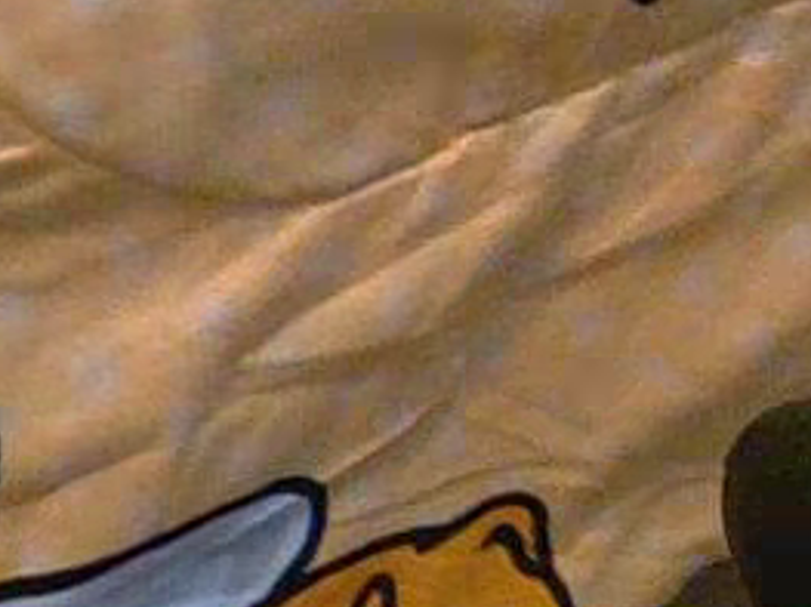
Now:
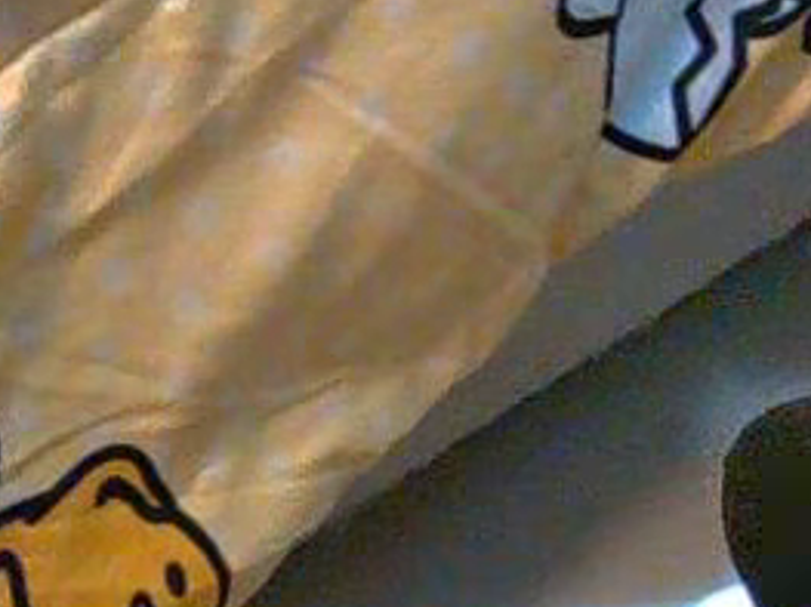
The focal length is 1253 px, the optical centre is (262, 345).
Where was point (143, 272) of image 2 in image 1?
[609, 324]
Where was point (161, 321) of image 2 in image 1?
[607, 377]
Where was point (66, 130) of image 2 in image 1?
[605, 168]
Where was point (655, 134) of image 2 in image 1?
out of view
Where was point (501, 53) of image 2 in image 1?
out of view
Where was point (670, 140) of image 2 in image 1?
out of view
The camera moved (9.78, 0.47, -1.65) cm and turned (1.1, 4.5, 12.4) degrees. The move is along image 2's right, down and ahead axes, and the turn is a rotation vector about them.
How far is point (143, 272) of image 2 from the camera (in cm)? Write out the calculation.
Match in image 1: (609, 324)
Lens distortion: small
Corrected for the turn = (609, 324) rotated by (-1.1, -4.5, -12.4) degrees = (496, 286)
Parallax in x = 496 - 143 = 353 px
Pixels from centre = 496 - 262 = 234 px
Depth = (focal length * move right - pixels from centre * move ahead) / parallax = (1253 * 9.78 - 234 * (-1.65)) / 353 = (12254.34 - (-386.1)) / 353 = 12640.44 / 353 = 35.8 cm
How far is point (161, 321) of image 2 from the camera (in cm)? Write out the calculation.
Match in image 1: (607, 377)
Lens distortion: small
Corrected for the turn = (607, 377) rotated by (-1.1, -4.5, -12.4) degrees = (505, 337)
Parallax in x = 505 - 161 = 344 px
Pixels from centre = 505 - 262 = 243 px
Depth = (focal length * move right - pixels from centre * move ahead) / parallax = (1253 * 9.78 - 243 * (-1.65)) / 344 = (12254.34 - (-400.95)) / 344 = 12655.29 / 344 = 36.8 cm
